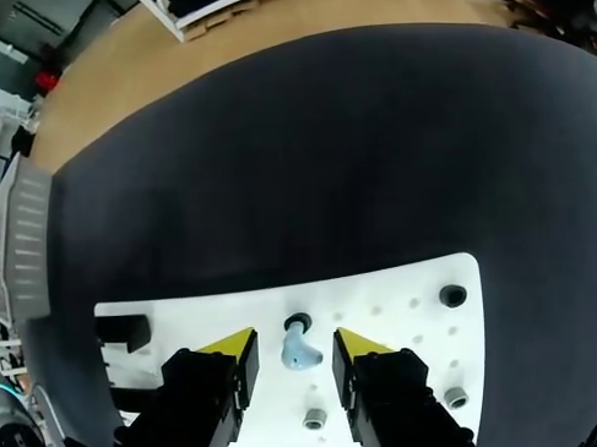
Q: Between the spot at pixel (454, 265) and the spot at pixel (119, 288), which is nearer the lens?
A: spot at pixel (454, 265)
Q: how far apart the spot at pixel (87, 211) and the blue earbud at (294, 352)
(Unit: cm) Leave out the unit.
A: 25.9
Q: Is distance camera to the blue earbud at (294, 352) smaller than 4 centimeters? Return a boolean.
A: false
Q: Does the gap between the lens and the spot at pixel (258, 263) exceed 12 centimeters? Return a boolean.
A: true
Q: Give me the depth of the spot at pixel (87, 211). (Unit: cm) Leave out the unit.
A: 20.9
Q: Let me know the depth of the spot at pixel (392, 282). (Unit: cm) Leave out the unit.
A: 12.3
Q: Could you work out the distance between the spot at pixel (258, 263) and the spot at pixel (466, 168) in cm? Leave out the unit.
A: 13.5
